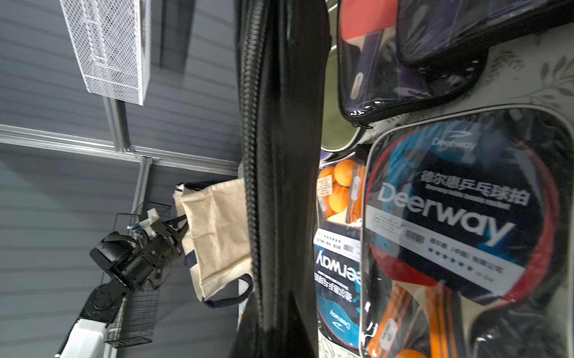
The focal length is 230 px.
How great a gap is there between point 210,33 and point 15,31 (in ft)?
1.378

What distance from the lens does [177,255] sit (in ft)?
1.892

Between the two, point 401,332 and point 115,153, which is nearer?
point 401,332

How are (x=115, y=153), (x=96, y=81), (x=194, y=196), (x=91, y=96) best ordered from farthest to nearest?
(x=115, y=153) > (x=91, y=96) > (x=96, y=81) > (x=194, y=196)

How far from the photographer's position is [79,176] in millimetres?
797

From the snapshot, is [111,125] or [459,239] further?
[111,125]

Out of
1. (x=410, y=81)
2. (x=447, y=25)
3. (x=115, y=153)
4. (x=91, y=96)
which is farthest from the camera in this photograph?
(x=115, y=153)

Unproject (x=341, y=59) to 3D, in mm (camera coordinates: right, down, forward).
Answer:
(83, -173, 355)

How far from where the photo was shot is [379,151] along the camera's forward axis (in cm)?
29.7

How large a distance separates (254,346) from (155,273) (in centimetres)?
60.6

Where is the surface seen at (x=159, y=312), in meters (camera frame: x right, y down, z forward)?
(-0.425, 0.415, 0.742)

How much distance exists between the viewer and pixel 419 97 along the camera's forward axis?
27.5 centimetres

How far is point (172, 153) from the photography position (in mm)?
936

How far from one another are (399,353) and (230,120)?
0.710 metres

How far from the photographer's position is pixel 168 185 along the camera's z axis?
3.029 ft

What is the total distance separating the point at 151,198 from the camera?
872mm

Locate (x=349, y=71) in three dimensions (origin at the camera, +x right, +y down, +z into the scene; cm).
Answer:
(9.0, -14.8, 33.9)

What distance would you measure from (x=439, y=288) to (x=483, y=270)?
0.129 ft

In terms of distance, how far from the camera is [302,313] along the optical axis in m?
0.073

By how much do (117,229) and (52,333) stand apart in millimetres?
307

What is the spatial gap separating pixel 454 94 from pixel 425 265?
173 millimetres

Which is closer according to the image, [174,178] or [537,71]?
[537,71]

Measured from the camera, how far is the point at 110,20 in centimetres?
37.0
